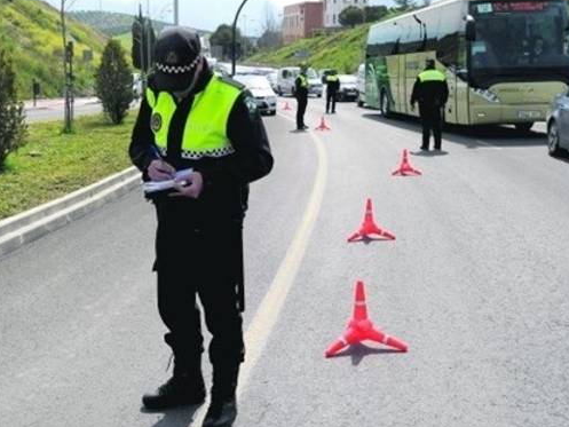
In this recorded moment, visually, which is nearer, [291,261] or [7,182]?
[291,261]

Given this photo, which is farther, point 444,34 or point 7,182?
point 444,34

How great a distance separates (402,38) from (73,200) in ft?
62.4

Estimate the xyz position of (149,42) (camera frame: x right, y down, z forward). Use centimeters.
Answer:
(-431, -545, 2691)

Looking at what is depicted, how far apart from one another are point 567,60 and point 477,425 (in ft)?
58.1

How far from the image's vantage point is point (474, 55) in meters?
20.2

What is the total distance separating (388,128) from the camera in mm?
25457

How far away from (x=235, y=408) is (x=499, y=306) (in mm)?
2834

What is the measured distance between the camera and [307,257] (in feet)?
26.4

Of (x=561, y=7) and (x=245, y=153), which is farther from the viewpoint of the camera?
(x=561, y=7)

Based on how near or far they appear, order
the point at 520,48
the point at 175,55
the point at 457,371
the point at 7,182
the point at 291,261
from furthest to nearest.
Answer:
the point at 520,48 → the point at 7,182 → the point at 291,261 → the point at 457,371 → the point at 175,55

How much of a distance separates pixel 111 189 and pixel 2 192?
1.64m

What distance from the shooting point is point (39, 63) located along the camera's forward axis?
57429mm

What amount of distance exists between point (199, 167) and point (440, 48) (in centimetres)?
1992

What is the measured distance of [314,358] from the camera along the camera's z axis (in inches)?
204

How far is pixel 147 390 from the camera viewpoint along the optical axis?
4.65 meters

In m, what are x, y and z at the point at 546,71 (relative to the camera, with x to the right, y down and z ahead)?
(6.14, -3.33, 20.12)

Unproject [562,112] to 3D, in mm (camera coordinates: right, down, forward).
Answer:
(5051, -1831, 15624)

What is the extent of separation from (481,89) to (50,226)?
1313 centimetres

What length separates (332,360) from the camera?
5.17 metres

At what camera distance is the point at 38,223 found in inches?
369

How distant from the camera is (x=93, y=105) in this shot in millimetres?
45073

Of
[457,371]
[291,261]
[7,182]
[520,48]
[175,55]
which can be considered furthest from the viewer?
[520,48]
